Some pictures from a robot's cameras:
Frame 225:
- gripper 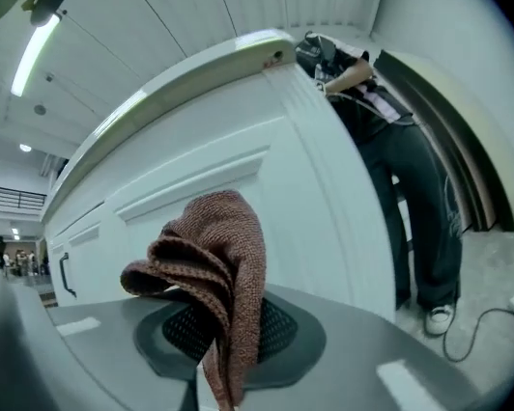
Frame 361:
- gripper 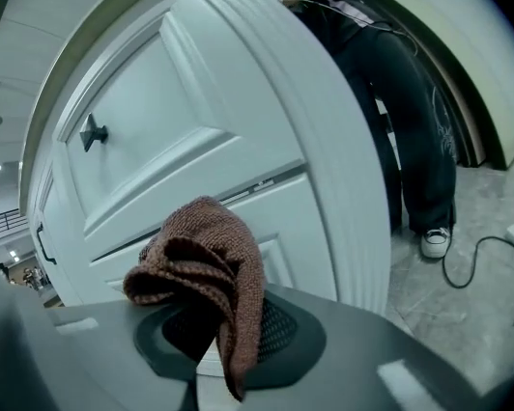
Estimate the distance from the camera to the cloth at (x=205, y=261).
Somewhere near 7.5 cm.
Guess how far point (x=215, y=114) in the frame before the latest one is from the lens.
It's roughly 15.9 cm from the lens.
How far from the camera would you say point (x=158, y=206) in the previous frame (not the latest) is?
That's 15.3 cm.
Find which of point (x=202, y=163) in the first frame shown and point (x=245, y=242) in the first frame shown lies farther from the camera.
point (x=202, y=163) in the first frame shown
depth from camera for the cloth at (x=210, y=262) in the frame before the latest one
Its depth is about 7.5 cm.
